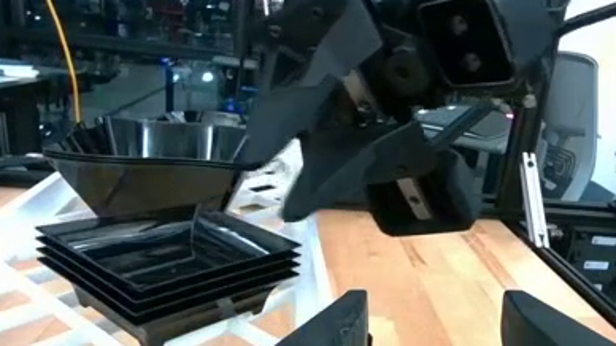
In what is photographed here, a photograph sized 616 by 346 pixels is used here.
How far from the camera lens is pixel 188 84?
12.350ft

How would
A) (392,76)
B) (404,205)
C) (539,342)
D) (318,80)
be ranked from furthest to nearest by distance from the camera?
(404,205) → (392,76) → (318,80) → (539,342)

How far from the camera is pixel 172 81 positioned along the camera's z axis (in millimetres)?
3770

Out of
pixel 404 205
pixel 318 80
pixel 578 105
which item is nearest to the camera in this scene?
pixel 318 80

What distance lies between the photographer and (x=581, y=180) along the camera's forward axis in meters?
1.934

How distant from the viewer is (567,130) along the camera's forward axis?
1901 mm

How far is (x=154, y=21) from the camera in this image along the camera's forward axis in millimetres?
3738

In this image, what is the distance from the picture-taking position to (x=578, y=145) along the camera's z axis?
189.8 centimetres

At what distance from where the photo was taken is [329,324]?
0.084m

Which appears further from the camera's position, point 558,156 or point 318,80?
point 558,156

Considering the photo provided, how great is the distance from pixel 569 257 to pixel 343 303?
818mm

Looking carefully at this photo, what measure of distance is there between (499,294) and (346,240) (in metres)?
0.202

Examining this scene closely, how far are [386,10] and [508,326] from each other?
176 millimetres

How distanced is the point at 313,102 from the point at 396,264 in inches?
16.31

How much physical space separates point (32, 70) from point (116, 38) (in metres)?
1.532

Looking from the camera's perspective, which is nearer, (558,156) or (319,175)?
(319,175)

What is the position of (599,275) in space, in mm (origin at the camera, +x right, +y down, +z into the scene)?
(491, 171, 792)

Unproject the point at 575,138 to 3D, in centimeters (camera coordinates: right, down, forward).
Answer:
(104.7, -13.9, 189.8)

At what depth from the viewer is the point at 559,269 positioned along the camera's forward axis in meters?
0.608

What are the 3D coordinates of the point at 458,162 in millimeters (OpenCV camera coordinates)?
(77, -5, 258)

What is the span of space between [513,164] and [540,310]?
0.753 m

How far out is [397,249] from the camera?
2.064 feet
